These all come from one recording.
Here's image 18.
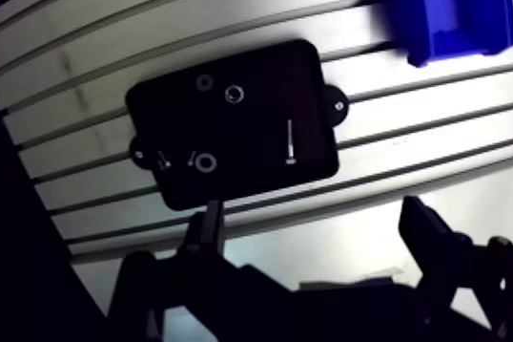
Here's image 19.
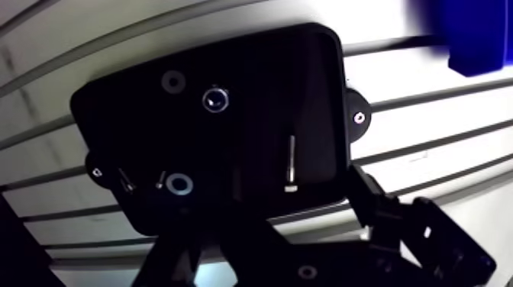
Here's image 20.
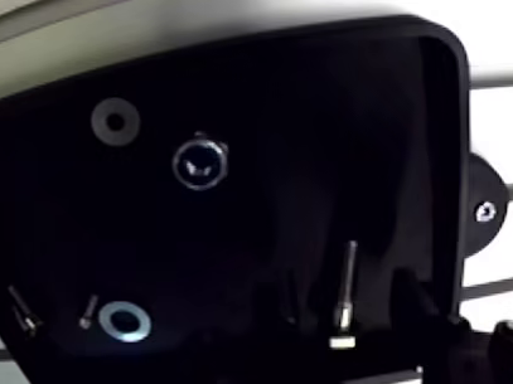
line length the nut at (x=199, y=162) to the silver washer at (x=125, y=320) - 3.3 inches
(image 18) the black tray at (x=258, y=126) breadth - 5.9 inches
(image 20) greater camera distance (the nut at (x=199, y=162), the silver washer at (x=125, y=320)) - the silver washer
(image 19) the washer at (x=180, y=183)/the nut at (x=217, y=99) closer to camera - the nut
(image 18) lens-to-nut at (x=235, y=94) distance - 14.4 inches
